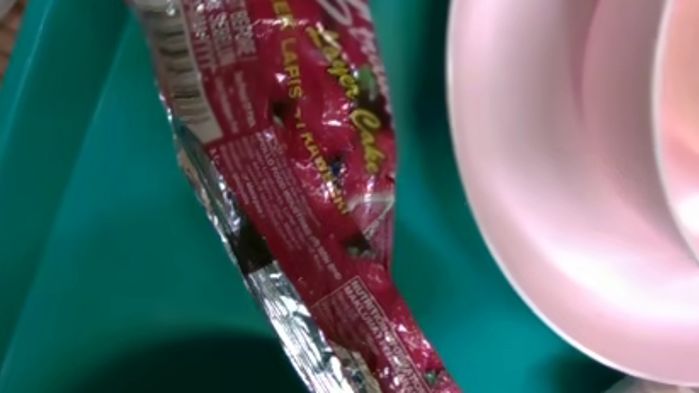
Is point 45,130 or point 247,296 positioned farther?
point 247,296

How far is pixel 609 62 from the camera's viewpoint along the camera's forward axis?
0.128 metres

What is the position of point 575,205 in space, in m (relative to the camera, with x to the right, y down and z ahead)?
(0.064, 0.003, 0.155)

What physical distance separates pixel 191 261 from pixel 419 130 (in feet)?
0.237

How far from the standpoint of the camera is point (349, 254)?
0.134 meters

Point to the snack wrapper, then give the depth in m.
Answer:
(306, 186), 0.130 m

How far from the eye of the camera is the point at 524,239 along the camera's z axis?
0.487 feet

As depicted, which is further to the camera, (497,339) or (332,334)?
(497,339)

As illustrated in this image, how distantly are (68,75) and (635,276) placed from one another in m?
0.163

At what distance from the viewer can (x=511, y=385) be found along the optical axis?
17.2 centimetres

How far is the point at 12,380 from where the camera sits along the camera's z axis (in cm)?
15.0

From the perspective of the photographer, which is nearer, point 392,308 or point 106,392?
point 392,308

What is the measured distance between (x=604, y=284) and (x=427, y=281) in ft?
0.170

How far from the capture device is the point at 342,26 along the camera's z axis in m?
0.134

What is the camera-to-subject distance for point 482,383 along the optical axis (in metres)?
0.170

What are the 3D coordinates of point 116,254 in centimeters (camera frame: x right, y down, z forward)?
(-6.3, 1.6, 14.8)

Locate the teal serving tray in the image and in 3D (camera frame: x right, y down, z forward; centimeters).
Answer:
[16, 322], at (-9.0, 3.4, 14.7)

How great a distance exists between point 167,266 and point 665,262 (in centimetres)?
14.5

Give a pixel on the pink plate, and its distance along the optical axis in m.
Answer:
[545, 254], 0.152 m

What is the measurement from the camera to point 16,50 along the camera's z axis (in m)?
0.126
